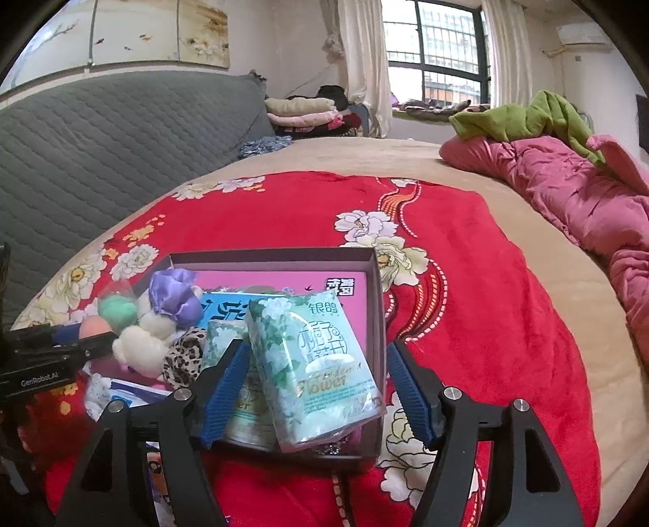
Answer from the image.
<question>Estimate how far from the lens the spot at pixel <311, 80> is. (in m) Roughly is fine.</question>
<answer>2.08 m</answer>
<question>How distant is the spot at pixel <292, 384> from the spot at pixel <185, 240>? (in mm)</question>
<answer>408 mm</answer>
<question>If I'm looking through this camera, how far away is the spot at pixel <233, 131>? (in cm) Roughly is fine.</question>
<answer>115 cm</answer>
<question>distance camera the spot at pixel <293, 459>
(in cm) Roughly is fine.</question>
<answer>11 cm</answer>
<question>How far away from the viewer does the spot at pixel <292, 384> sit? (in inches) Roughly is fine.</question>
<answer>4 in</answer>
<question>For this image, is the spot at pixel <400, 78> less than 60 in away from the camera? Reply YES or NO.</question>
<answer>NO</answer>
